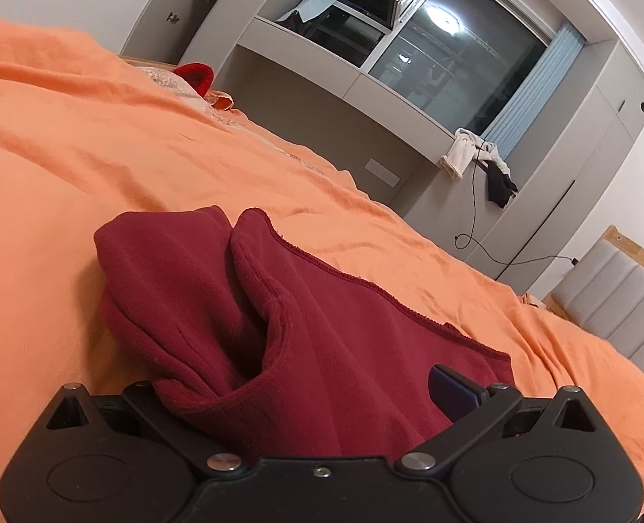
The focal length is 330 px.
I want to know how far the spot at (175, 68) is from the orange bed sheet at (75, 159). Answer in meters.
Answer:
1.11 m
From where this photo was taken, how far away is the spot at (311, 14)? Answer in meters.
Answer:
1.63 m
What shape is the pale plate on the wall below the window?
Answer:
Rectangular
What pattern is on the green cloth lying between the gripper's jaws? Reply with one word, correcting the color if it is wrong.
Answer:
Maroon
Determine whether the orange bed sheet at (75, 159) is positioned at a distance of less than 0.1 m from the camera.
Answer:
no
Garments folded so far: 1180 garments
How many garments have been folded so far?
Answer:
1180 garments
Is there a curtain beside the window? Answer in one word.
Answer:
Yes
